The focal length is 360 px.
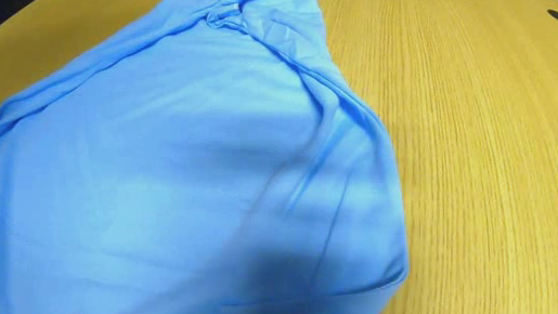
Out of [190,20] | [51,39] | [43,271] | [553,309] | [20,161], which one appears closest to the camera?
[553,309]

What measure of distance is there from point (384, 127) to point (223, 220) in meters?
0.110

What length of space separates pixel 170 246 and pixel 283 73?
15.9 centimetres

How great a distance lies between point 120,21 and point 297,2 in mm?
208

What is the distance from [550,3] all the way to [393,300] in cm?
65.4

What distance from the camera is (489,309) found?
0.424ft

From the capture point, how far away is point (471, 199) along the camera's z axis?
172 millimetres

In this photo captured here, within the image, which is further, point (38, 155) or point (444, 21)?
point (444, 21)

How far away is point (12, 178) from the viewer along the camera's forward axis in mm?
202

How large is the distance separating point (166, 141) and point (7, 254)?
137mm

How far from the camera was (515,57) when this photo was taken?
27.4cm

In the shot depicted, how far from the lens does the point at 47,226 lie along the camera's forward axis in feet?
0.569

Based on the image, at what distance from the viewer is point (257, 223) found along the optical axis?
0.554ft

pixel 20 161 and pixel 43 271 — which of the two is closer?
pixel 43 271

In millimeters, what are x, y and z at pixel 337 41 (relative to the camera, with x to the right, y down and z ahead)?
(50, -116, 286)

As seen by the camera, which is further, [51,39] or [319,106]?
[51,39]

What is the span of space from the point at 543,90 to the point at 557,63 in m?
0.090

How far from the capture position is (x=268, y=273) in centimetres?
15.1

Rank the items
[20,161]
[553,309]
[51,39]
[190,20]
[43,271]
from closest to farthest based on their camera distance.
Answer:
1. [553,309]
2. [43,271]
3. [20,161]
4. [190,20]
5. [51,39]

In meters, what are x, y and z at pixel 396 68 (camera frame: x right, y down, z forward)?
(0.090, -0.080, 0.254)

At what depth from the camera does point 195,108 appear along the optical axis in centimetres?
22.9

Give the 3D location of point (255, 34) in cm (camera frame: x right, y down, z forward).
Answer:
(-2.1, -12.3, 28.8)

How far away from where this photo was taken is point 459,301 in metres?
0.134
